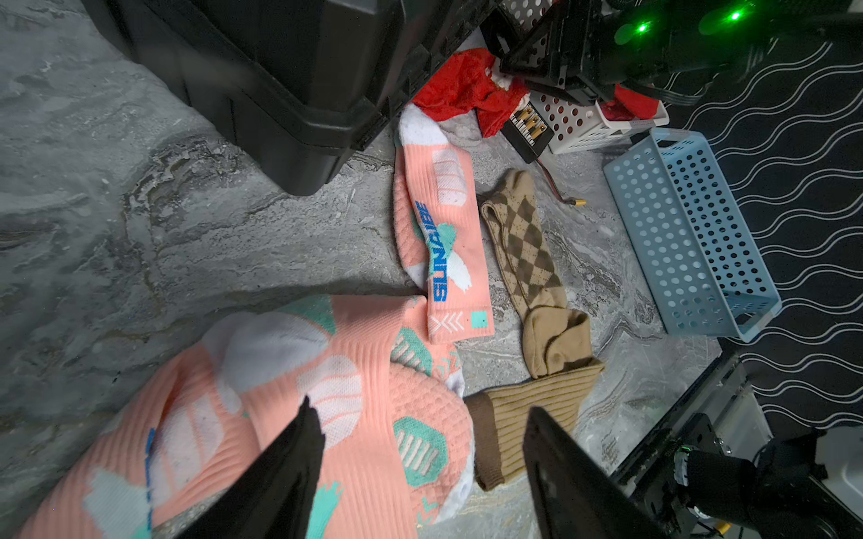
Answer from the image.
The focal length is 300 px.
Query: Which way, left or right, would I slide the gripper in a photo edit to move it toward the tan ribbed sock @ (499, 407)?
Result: right
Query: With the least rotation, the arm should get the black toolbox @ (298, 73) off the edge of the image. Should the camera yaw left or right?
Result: right
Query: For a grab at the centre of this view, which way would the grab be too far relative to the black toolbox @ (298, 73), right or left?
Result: right
